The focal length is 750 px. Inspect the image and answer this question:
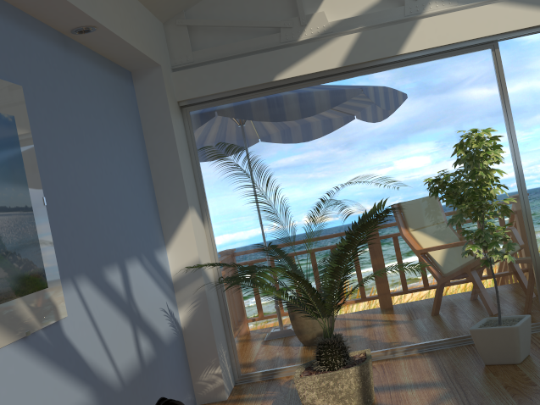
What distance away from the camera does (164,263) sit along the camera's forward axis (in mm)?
4758

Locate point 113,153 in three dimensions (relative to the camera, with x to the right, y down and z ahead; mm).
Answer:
(-855, -266, 4102)

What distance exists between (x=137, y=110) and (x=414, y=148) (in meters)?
1.87

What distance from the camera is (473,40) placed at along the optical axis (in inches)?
197

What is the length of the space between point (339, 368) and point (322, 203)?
1381mm

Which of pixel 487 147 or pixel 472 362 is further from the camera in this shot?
pixel 472 362

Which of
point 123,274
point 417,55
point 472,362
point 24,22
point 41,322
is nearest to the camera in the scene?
point 41,322

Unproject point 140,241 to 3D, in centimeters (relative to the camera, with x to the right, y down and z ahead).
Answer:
(-74, 23, 429)

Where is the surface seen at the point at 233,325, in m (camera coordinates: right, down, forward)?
(-0.26, 0.86, 5.26)

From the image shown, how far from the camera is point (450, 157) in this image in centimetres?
511

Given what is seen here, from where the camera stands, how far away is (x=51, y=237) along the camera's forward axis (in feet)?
9.82

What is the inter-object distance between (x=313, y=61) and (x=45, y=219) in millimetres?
2602

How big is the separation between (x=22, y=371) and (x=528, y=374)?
277 centimetres

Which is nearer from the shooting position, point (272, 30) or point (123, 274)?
point (123, 274)

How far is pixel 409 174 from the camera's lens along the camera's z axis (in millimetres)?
5135

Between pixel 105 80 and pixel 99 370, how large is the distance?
1.73 metres

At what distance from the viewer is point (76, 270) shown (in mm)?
3220

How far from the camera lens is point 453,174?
4.67 meters

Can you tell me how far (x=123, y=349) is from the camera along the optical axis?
363cm

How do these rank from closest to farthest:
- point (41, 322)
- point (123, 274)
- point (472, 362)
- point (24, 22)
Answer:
point (41, 322) → point (24, 22) → point (123, 274) → point (472, 362)

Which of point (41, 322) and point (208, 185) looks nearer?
point (41, 322)

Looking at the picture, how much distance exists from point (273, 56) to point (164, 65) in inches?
28.8

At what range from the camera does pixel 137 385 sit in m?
3.74
